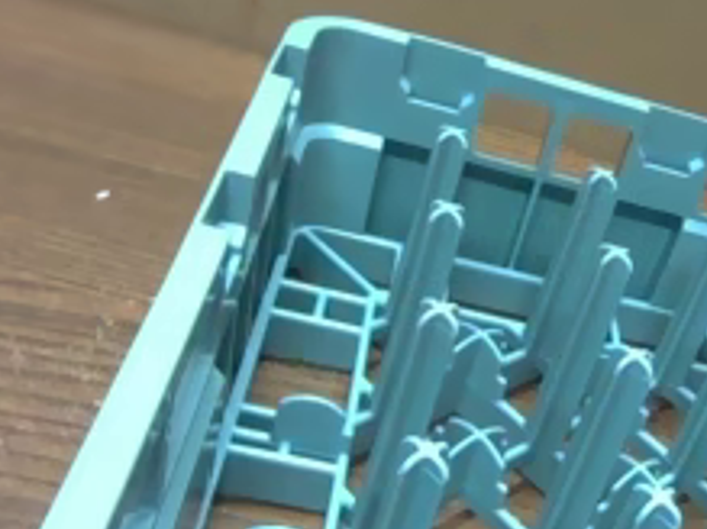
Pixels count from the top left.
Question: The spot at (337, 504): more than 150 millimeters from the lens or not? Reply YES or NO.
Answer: YES

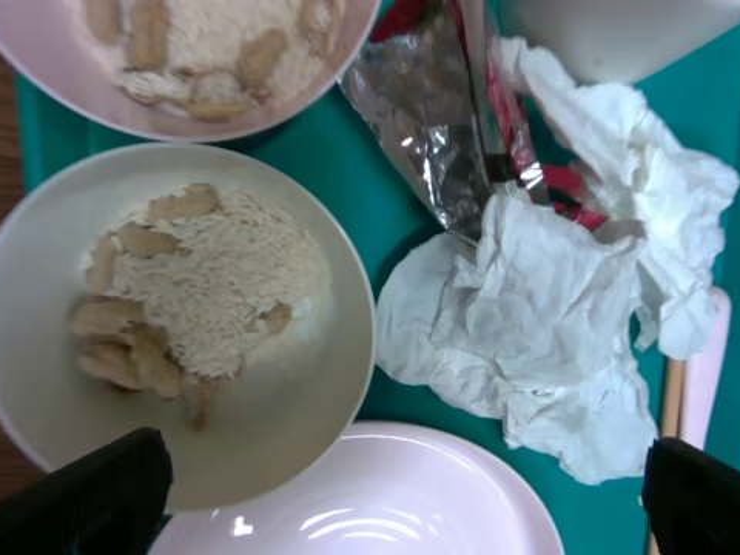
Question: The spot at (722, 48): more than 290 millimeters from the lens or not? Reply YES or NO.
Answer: NO

